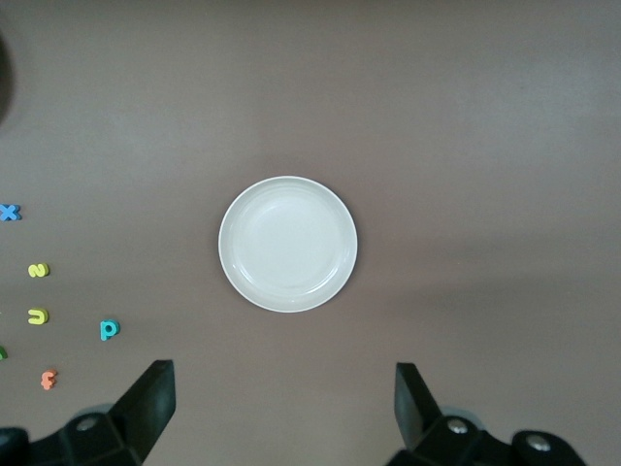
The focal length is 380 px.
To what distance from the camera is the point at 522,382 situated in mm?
588

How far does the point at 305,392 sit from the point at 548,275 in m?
0.42

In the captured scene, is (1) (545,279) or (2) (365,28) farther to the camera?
(1) (545,279)

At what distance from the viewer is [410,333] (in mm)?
578

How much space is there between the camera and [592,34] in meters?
0.51

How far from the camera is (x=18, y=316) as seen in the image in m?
0.58

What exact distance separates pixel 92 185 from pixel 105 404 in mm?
351

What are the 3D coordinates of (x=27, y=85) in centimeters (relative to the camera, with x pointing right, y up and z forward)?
(-40.6, 21.2, 53.0)

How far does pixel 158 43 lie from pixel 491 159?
0.50 meters

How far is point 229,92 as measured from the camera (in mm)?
529

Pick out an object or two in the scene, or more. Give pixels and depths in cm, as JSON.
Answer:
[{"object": "beige plate", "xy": [289, 200], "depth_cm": 54.5}]

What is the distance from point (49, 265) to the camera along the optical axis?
22.39 inches

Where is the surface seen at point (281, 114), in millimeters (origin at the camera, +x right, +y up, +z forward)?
(-44, 171, 533)

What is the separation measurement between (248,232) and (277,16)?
30.4 cm

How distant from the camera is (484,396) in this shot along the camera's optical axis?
59.3cm

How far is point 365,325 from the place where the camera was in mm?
578

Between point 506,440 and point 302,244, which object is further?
point 506,440

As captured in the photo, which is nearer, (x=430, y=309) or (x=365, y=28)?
(x=365, y=28)
